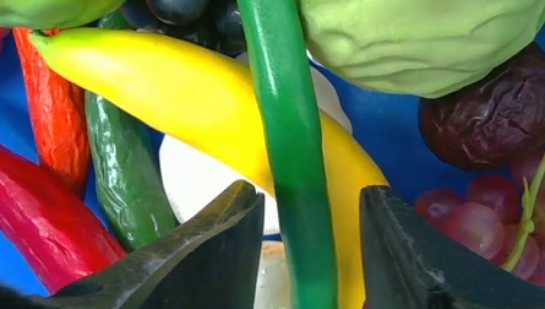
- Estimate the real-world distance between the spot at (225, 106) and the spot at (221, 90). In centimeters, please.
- Approximately 0.5 centimeters.
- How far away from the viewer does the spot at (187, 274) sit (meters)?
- 0.084 meters, roughly.
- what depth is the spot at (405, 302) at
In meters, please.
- Maybe 0.083 meters.
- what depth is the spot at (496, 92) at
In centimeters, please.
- I'd estimate 15.6 centimeters.
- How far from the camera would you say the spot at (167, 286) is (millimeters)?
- It's roughly 77 millimeters from the lens.
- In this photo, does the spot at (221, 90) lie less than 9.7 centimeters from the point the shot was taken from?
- Nope
